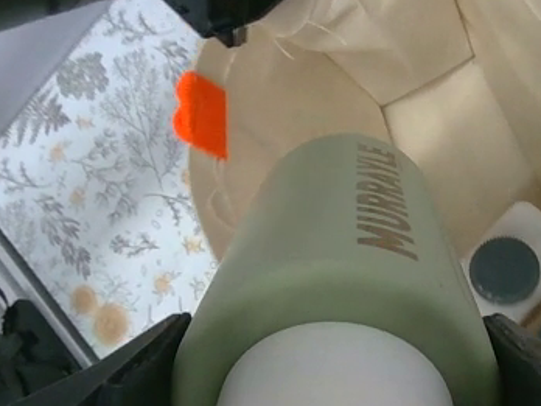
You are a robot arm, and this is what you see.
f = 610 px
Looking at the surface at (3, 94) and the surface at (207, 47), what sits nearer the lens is the surface at (207, 47).
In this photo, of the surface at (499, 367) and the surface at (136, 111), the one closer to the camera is the surface at (499, 367).
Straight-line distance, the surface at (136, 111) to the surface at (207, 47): 33cm.
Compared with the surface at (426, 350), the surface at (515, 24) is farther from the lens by 20cm.
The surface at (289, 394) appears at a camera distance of 9cm.
